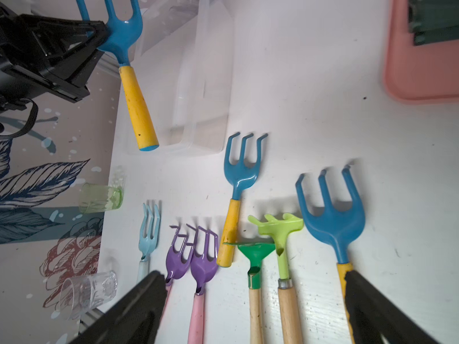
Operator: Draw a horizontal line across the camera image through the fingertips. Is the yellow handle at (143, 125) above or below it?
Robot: The yellow handle at (143, 125) appears above the fingertips in the camera image.
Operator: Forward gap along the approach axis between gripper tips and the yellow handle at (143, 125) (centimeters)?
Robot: 18.4 cm or so.
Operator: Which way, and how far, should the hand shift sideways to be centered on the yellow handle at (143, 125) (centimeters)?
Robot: Should be 14.1 cm left.
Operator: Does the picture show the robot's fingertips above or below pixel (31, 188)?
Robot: The robot's fingertips appear below pixel (31, 188) in the picture.
